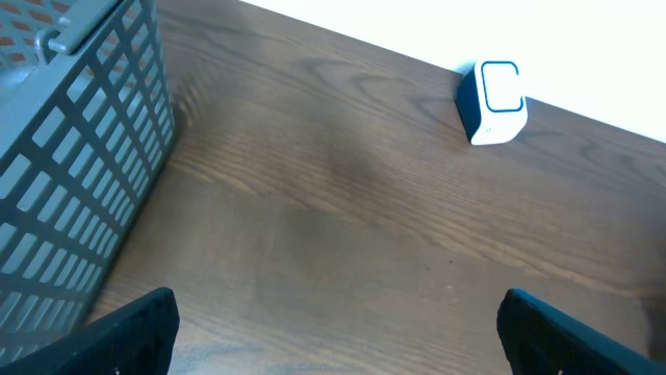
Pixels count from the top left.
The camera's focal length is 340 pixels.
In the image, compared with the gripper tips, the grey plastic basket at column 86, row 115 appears higher.
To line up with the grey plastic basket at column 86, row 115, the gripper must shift left.
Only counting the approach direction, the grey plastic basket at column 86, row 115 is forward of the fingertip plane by 16.6 centimeters.
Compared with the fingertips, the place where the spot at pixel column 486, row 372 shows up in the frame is lower.
